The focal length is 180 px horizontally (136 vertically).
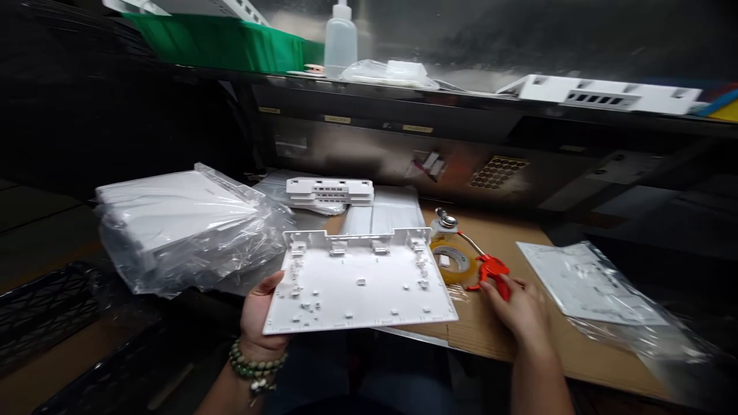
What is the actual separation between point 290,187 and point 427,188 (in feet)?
1.49

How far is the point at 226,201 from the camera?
30.8cm

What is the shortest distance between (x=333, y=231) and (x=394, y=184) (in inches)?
12.51

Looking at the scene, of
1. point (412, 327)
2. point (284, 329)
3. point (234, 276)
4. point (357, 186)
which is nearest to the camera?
point (284, 329)

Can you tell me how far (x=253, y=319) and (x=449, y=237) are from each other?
0.43 m

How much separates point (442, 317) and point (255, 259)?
1.160ft

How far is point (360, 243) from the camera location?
0.29 m

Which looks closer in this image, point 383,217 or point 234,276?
point 234,276

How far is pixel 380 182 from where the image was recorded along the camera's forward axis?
2.192ft

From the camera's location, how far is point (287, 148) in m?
0.61

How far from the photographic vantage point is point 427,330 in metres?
0.32

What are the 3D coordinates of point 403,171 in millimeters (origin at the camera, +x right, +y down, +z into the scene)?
(128, -174, 624)

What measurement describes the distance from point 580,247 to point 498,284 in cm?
32.1

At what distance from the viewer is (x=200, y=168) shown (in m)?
0.37

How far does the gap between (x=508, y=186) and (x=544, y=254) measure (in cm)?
27.1

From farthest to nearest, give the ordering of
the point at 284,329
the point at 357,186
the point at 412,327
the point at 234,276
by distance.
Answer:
the point at 357,186
the point at 234,276
the point at 412,327
the point at 284,329

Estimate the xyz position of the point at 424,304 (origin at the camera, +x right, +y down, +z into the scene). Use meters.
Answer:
(0.075, 0.162, 0.230)

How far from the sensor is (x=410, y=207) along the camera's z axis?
0.55 metres

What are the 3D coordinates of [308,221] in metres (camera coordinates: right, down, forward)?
(-0.177, 0.050, 0.553)

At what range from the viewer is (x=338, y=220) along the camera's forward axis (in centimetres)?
53.0

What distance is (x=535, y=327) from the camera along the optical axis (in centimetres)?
27.5

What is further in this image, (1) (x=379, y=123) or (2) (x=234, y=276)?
(1) (x=379, y=123)

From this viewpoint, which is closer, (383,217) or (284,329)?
(284,329)
